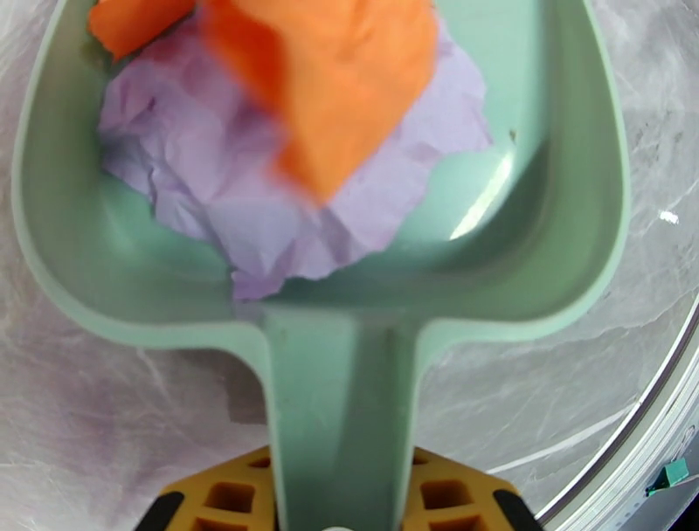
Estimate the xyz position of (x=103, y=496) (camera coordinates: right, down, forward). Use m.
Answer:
(-0.099, 0.092, 0.103)

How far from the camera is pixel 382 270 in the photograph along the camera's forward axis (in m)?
0.09

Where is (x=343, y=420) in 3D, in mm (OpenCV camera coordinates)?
(1, 26, 63)

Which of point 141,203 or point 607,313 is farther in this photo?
point 607,313

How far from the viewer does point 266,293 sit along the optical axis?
3.19 inches

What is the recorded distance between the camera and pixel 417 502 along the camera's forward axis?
0.06 metres

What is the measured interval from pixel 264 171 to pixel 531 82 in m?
0.08

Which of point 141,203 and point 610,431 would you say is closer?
point 141,203

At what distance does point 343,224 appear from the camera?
72 millimetres

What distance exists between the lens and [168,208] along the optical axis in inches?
3.02

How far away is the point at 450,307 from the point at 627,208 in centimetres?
5.0

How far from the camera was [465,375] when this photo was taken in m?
0.10

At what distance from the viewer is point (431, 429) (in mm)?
107

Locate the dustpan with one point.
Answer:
(533, 263)

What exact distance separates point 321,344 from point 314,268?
0.02 metres

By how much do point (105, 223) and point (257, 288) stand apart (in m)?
0.04

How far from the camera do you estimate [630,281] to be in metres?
0.10

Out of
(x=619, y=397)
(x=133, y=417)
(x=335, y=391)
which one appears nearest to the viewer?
(x=335, y=391)
